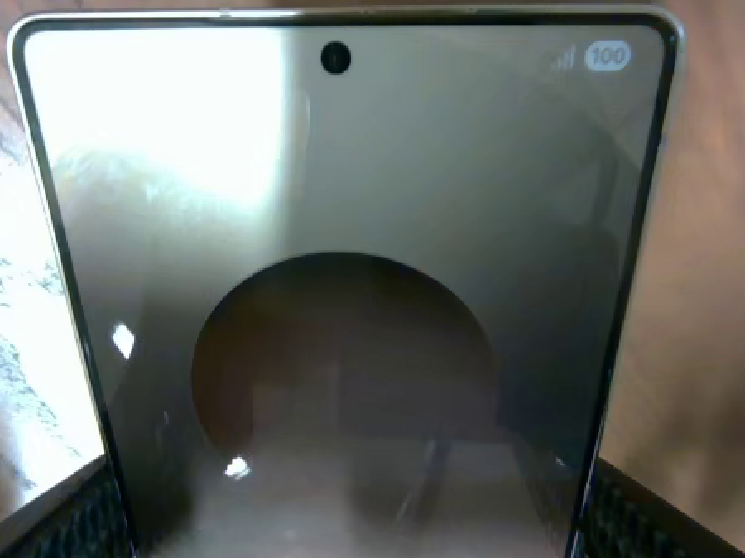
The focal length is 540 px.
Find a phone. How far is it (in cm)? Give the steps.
Pixel: (346, 181)
Edge pixels: (70, 301), (626, 301)
Size in the image = 626 - 70 = 556 px
True size: about 8.2 cm
Depth = focal length * true size / size in the image = 540 * 8.2 / 556 = 8.0 cm
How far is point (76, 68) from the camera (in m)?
0.07
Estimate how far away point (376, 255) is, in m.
0.08
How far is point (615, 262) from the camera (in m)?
0.08
